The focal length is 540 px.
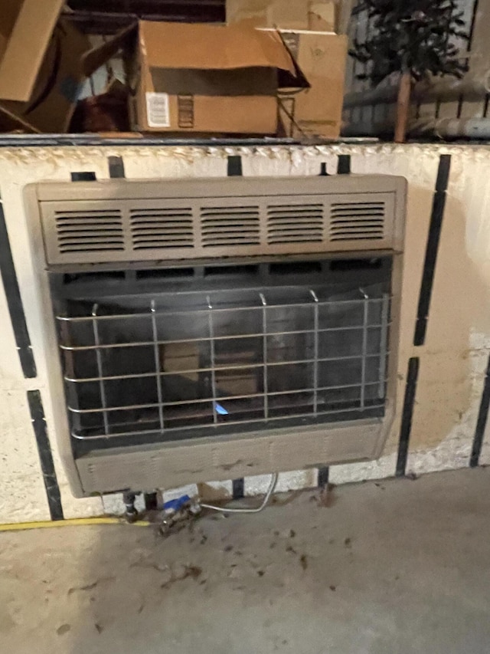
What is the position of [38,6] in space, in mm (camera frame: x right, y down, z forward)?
(-469, -727, 1223)

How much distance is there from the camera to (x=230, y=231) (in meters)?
1.08

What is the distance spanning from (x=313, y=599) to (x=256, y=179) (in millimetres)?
937

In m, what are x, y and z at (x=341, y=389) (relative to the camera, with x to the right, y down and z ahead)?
(0.23, 0.15, 1.28)

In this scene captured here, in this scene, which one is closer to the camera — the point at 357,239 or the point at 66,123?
the point at 357,239

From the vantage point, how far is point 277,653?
110 cm

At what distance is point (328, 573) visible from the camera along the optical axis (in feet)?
4.24

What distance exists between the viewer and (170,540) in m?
1.39

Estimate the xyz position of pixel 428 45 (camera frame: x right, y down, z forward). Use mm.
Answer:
(477, -730, 1398)

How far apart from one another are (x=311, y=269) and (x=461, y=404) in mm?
697

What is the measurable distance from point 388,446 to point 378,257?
2.11ft

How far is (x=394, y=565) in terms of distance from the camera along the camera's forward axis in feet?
4.32

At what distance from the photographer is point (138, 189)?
40.5 inches

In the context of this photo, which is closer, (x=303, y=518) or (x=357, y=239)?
(x=357, y=239)

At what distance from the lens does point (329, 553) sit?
53.2 inches

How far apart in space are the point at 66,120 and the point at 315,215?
698 mm

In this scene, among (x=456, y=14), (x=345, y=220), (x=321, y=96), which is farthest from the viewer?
(x=456, y=14)

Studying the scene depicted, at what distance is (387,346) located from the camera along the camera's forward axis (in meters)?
1.24

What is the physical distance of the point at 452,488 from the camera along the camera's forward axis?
5.15ft

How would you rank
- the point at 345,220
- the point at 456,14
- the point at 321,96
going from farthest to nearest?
the point at 456,14
the point at 321,96
the point at 345,220

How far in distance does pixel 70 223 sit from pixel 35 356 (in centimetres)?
40

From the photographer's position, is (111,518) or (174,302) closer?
(174,302)

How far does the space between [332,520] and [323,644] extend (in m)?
0.37
